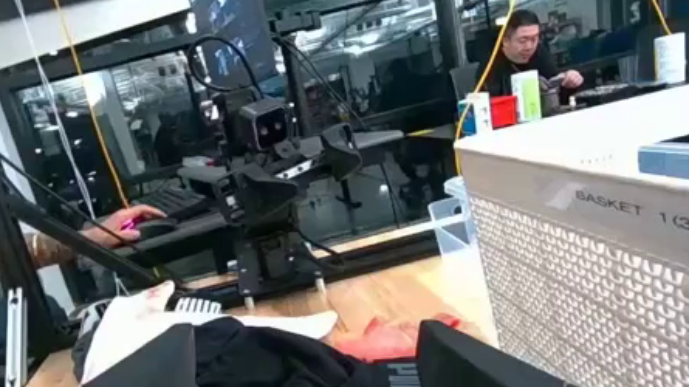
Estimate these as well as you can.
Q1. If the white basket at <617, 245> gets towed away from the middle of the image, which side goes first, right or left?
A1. right

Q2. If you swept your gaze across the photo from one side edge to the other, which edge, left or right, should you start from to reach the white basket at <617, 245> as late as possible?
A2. left

